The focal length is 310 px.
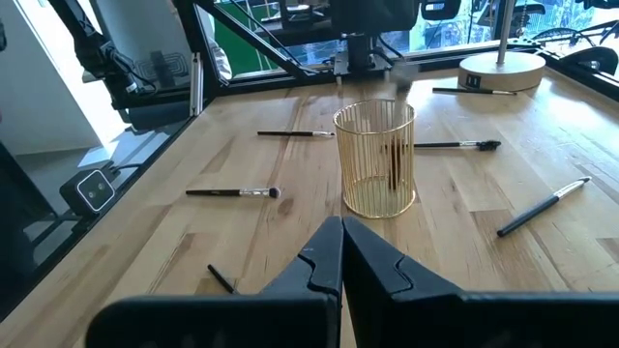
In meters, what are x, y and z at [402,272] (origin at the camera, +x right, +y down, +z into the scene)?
(0.019, 0.021, 0.067)

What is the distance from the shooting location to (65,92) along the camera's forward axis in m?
2.288

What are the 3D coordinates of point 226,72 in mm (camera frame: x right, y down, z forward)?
(-216, -250, 764)

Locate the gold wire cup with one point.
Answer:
[375,159]

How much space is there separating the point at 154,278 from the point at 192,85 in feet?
1.611

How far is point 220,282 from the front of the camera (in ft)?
0.961

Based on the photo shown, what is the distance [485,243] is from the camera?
0.938 ft

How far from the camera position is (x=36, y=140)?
2352 millimetres

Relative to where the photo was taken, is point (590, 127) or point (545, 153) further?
point (590, 127)

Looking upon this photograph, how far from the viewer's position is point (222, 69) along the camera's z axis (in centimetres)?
74.5

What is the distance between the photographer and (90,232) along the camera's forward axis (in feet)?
1.269

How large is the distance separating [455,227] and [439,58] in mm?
546

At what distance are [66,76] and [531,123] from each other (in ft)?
9.125

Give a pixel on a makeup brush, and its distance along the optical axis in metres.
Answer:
[396,154], 0.295 metres

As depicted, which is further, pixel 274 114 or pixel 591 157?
pixel 274 114

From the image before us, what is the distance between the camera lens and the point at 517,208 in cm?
31.5

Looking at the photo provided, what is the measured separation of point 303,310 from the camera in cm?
3.5

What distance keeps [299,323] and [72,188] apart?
1.467 ft

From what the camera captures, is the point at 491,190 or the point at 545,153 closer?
the point at 491,190
